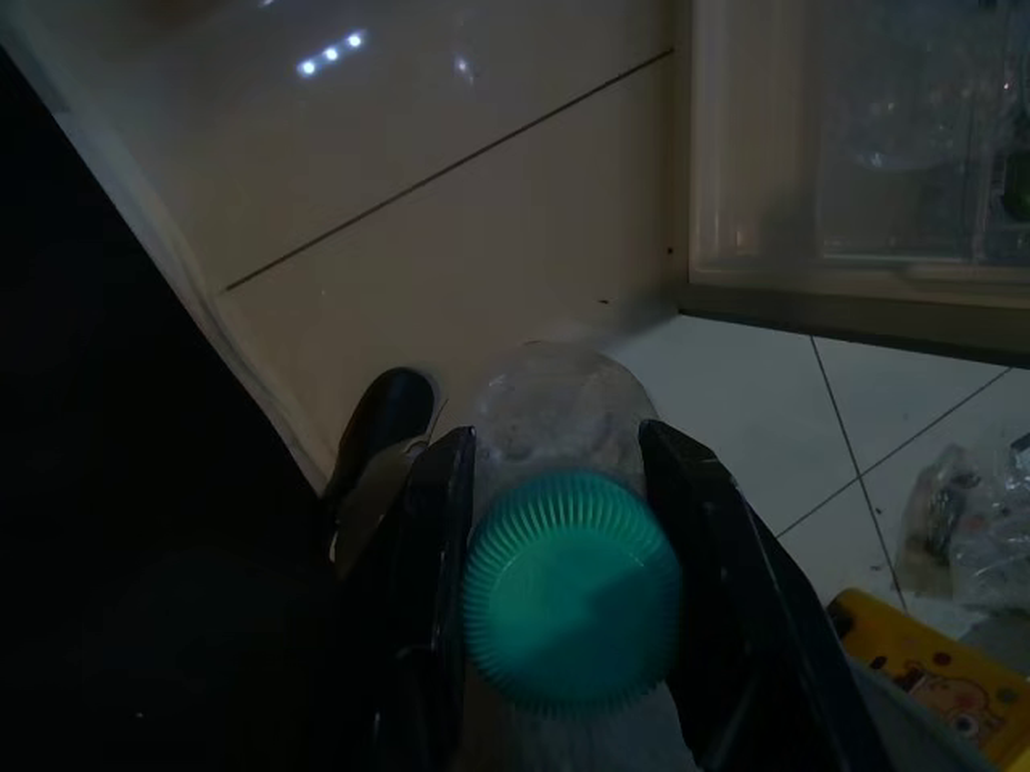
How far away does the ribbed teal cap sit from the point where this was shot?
roughly 7.8 cm
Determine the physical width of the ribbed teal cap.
roughly 2.6 cm
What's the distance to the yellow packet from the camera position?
roughly 72.5 cm
